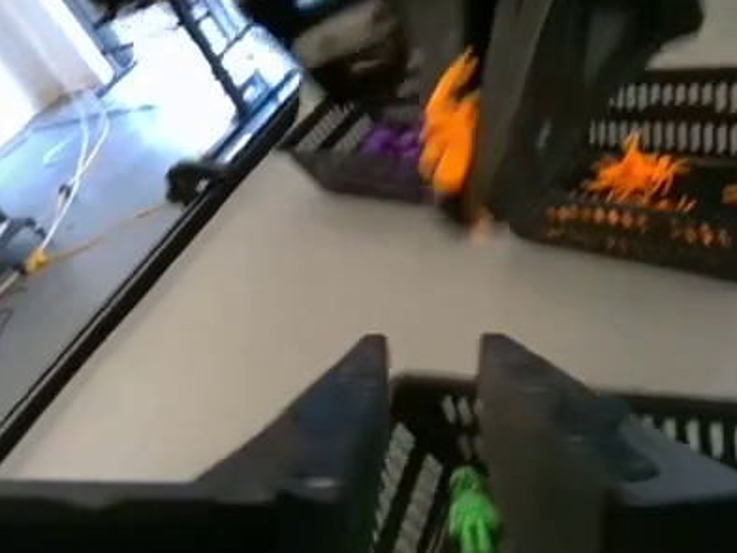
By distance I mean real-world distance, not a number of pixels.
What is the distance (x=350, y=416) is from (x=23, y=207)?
3962 mm

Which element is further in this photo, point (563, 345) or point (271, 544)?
point (563, 345)

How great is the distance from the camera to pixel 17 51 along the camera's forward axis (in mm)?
3835

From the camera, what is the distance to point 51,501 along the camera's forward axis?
36 millimetres

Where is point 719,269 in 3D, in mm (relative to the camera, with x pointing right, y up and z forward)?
(162, 3, 281)

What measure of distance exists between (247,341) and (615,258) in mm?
234

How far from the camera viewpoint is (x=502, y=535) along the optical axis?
245mm

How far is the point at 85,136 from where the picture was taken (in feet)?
12.999

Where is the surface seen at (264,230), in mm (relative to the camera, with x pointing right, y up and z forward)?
(-86, 38, 500)

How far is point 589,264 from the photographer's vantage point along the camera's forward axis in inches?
12.92

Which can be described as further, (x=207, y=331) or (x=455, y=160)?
(x=207, y=331)

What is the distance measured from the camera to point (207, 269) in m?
0.494

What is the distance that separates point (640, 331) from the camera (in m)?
0.287

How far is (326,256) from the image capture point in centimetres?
43.7

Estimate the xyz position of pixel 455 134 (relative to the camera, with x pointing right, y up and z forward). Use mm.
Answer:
(18, 29, 126)

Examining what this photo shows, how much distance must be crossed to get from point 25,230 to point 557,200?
11.195 ft

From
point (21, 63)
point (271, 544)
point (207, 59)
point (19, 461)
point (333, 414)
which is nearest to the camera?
point (271, 544)

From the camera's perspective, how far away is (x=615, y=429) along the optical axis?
0.070m

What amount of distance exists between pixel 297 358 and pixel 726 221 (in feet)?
0.786

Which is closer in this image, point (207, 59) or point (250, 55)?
point (207, 59)

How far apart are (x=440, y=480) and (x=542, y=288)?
0.405 feet

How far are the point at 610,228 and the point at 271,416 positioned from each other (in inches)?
8.26

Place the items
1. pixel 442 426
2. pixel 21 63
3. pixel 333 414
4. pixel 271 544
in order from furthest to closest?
pixel 21 63, pixel 442 426, pixel 333 414, pixel 271 544
